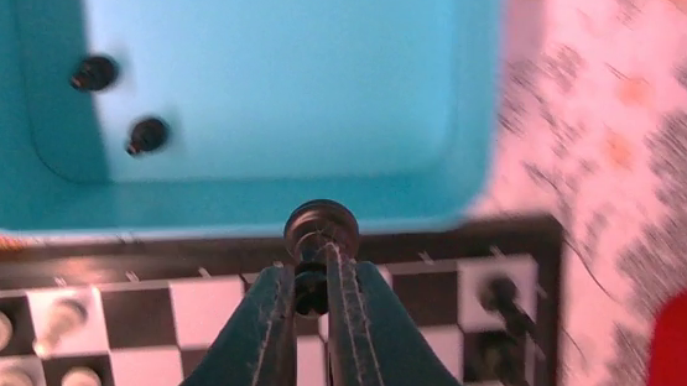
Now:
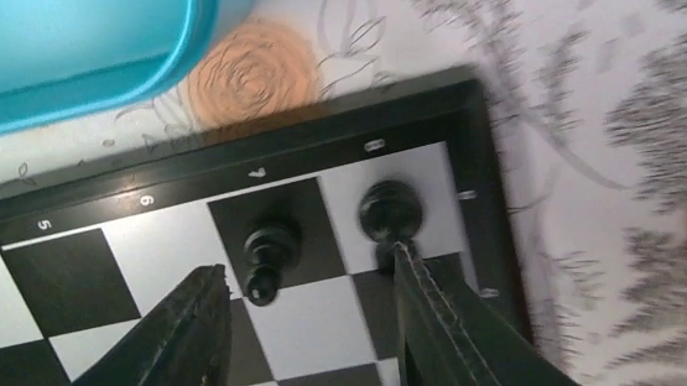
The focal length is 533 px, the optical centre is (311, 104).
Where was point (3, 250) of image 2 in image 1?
[243, 276]
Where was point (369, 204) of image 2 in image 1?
[487, 287]
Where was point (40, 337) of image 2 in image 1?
hidden
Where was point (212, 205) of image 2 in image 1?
[390, 272]
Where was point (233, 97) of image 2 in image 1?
hidden
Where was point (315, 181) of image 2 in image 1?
[456, 267]
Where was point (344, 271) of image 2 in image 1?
[457, 325]
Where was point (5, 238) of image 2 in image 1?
[248, 268]
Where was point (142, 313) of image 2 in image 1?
[321, 333]
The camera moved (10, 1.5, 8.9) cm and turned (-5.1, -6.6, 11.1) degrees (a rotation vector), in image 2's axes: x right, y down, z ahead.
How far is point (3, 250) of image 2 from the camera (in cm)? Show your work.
In image 1: (243, 276)
Lens distortion: small
Without the rotation = (243, 276) rotated by (5.1, 6.6, -11.1) degrees = (334, 228)
Disparity in x = 334 − 3 = 331 px
Pixels from centre = 334 − 311 = 23 px
Depth = (focal length × move right − pixels from centre × move ahead) ÷ disparity = (533 × 10 − 23 × 8.9) ÷ 331 = (5330 − 204.7) ÷ 331 = 5125.3 ÷ 331 = 15.5 cm
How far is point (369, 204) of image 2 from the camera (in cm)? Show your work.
In image 1: (487, 287)
Lens distortion: small
Without the rotation = (487, 287) rotated by (5.1, 6.6, -11.1) degrees = (581, 199)
Disparity in x = 581 − 369 = 212 px
Pixels from centre = 581 − 311 = 270 px
Depth = (focal length × move right − pixels from centre × move ahead) ÷ disparity = (533 × 10 − 270 × 8.9) ÷ 212 = (5330 − 2403) ÷ 212 = 2927 ÷ 212 = 13.8 cm
